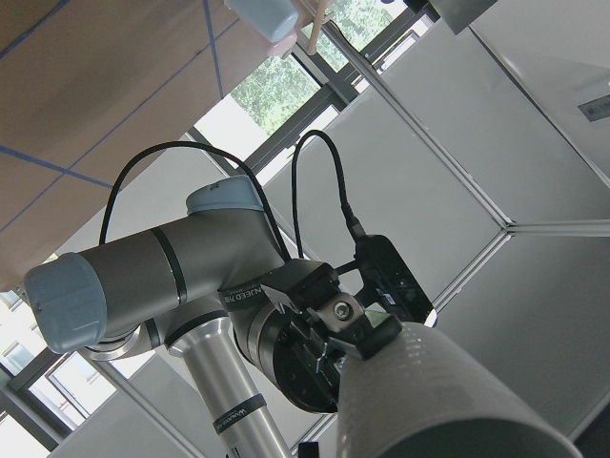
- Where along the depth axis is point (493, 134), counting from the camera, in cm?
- approximately 272.5cm
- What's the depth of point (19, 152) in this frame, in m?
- approximately 0.691m
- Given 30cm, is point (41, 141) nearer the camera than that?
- nope
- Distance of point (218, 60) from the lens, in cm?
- approximately 103.7cm
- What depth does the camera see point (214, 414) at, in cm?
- approximately 66.6cm
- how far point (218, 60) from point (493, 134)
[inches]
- approximately 85.6in
